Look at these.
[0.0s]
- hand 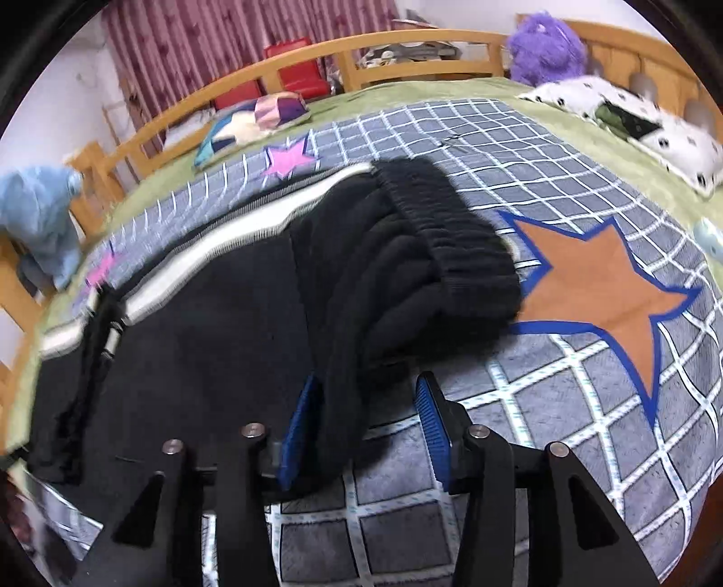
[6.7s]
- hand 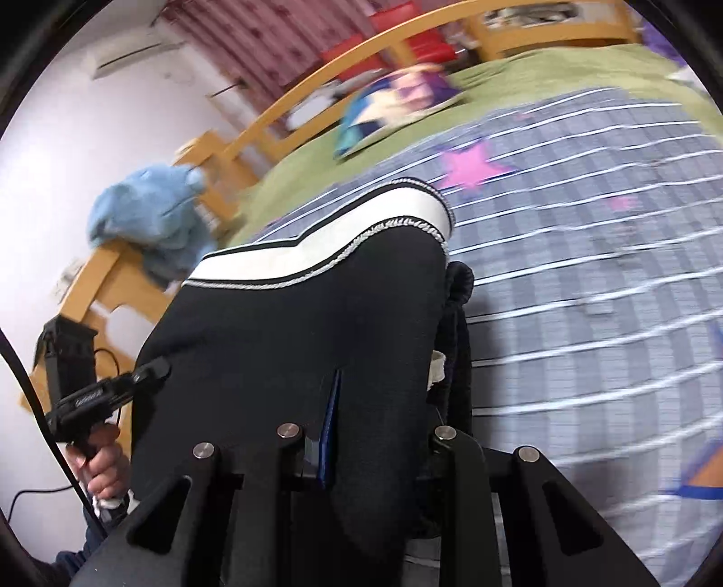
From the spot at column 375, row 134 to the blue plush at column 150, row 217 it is 26 inches.
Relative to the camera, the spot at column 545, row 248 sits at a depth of 8 inches.
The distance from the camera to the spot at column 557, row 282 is 7 inches.
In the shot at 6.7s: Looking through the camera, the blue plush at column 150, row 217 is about 23 inches away.
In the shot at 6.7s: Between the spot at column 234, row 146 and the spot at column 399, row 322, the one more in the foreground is the spot at column 399, row 322.
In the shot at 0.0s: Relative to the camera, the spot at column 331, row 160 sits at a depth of 15 inches.
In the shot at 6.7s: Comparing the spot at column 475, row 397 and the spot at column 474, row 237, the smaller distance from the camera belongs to the spot at column 475, row 397.
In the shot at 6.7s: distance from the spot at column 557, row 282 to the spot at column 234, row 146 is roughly 50 inches
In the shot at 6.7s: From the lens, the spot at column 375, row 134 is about 23 inches away.
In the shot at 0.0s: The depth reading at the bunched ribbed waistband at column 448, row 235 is 5 inches.
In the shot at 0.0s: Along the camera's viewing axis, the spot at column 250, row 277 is 7 inches out.
